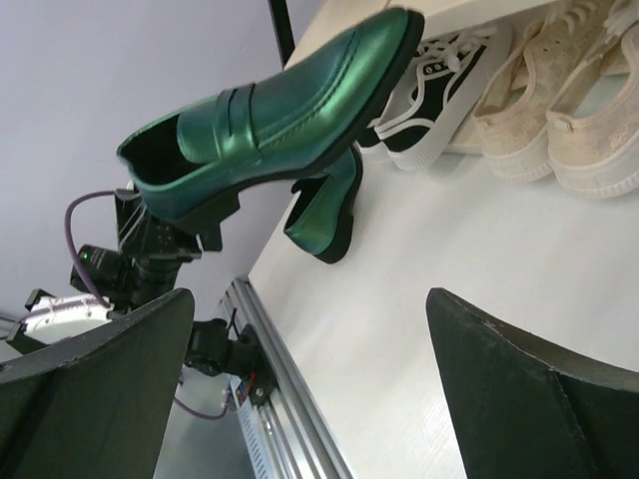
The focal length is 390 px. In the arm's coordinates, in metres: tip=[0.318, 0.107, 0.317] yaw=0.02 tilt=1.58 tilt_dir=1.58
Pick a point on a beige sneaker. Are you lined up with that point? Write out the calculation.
Beige sneaker: at (593, 114)
Spot straight below the gripper: (603, 435)
Error right in the image ≈ 0.117 m, after correcting for the viewing angle (in raw pixels, the point is left of the landing spot)
Error up in the image ≈ 0.187 m
Image right, in the arm's axes = (cos(yaw), sin(yaw)) = (cos(0.02), sin(0.02)) = (1.000, 0.020)
Image up, in the arm's axes = (-sin(yaw), cos(yaw)) = (-0.020, 1.000)
Move = error right × image right + error up × image up = 0.117 × (1.000, 0.020) + 0.187 × (-0.020, 1.000) = (0.113, 0.189) m
Goal = tip + move = (0.318, 0.107) + (0.113, 0.189) = (0.431, 0.296) m
Length of the move = √(0.113² + 0.189²) = 0.220 m
Lined up (within 0.02 m)? 0.220 ≥ 0.02, so no
